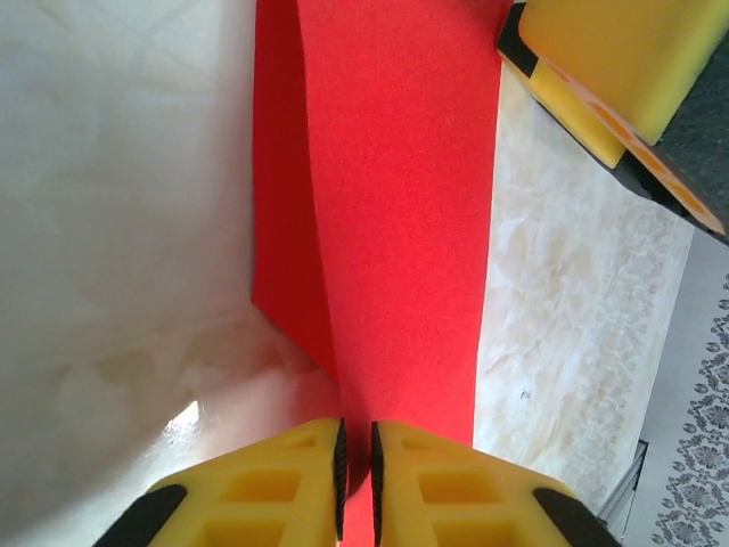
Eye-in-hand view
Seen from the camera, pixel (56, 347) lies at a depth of 7.5 cm.
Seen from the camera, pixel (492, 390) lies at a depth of 20.9 cm.
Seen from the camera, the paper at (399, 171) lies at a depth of 12.6 cm.
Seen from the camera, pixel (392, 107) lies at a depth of 11.9 cm.
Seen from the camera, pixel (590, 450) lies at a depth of 38.9 cm.
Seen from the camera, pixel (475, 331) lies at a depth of 17.6 cm.
